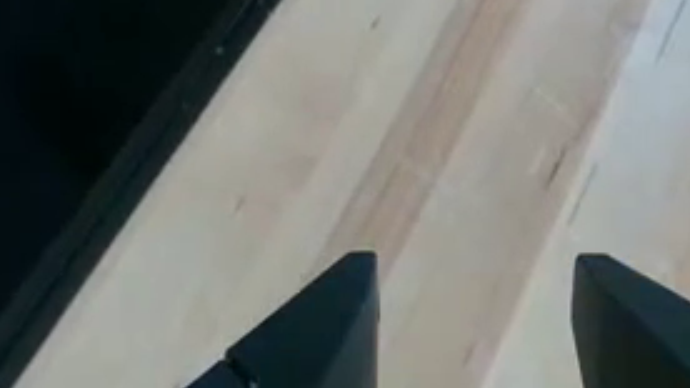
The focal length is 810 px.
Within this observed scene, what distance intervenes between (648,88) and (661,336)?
23.8 cm

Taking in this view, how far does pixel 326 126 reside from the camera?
309mm

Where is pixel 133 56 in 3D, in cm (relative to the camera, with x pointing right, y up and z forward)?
(-13.9, 9.3, 55.5)

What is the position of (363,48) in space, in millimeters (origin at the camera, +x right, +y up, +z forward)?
(8, 58, 323)

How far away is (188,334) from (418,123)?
0.110m

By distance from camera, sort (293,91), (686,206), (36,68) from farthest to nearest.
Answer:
1. (36,68)
2. (293,91)
3. (686,206)

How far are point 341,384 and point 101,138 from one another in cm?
48.4

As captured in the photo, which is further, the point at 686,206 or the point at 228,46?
the point at 228,46

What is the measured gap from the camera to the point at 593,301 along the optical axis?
0.096 metres

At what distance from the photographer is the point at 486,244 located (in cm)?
27.6

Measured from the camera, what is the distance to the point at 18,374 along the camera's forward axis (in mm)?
281

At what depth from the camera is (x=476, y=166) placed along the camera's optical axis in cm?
29.1

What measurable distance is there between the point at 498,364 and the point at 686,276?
6.9 cm

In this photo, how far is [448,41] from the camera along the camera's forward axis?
1.043 feet

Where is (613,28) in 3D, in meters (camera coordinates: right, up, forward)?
(0.106, 0.065, 0.309)

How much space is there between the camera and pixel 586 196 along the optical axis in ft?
0.914

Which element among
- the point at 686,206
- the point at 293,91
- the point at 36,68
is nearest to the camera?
the point at 686,206

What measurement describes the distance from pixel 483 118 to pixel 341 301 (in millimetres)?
219

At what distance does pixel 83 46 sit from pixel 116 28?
2.4 centimetres

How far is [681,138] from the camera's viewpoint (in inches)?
11.13

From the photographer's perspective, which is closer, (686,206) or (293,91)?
(686,206)

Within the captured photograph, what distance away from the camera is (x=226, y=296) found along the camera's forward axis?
0.929 feet
